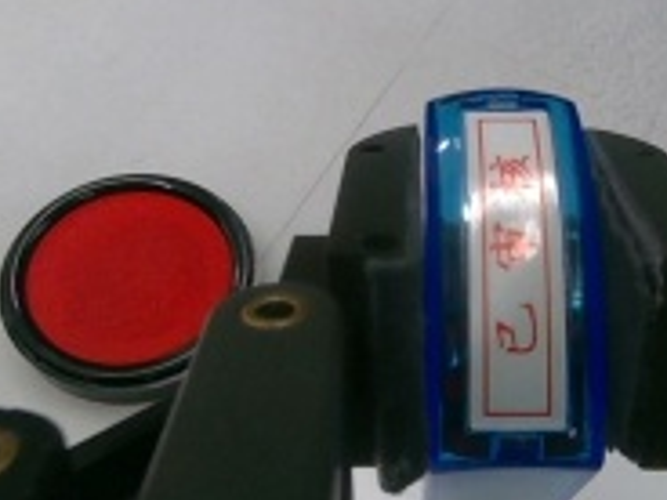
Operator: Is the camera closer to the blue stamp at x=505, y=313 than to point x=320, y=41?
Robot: yes
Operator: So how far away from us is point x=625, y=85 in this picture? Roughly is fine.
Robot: I'd estimate 292 mm.
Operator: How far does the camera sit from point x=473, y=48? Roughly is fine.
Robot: I'd say 298 mm.
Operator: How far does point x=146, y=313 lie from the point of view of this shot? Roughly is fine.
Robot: Looks like 224 mm.
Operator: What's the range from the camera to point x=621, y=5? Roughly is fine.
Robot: Approximately 315 mm.
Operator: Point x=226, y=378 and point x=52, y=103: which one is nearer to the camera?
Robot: Point x=226, y=378, by the look of it.
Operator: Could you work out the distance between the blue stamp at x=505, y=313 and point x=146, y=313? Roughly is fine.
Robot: My estimate is 159 mm.
